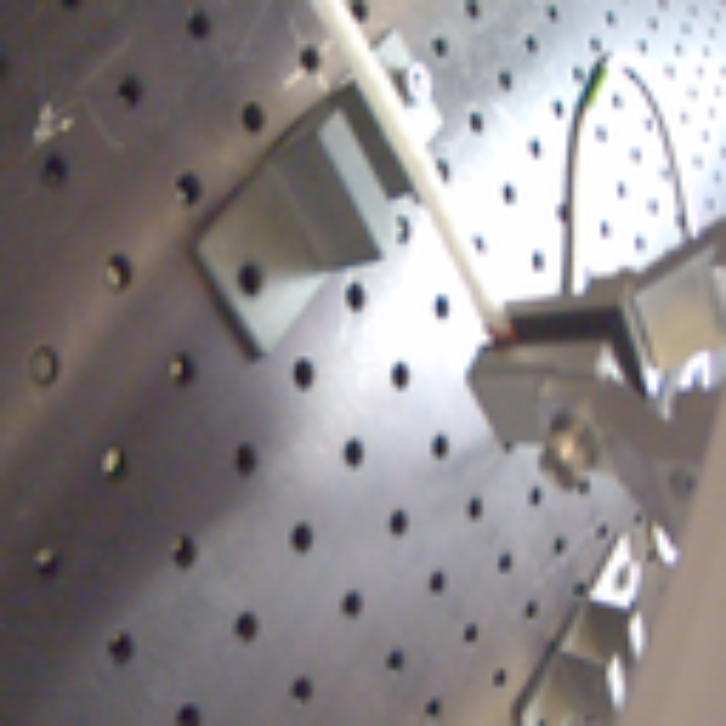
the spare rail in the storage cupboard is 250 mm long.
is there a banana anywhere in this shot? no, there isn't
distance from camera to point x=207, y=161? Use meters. 0.144
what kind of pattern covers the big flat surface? a regular grid of round holes
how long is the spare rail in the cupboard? the spare rail is 250 mm long.
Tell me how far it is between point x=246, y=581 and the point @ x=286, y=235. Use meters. 0.070
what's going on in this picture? it's a blurry, tilted view of a metal surface full of holes, with some angular metal parts, a pale rod or cable and a thin dark wire on it.
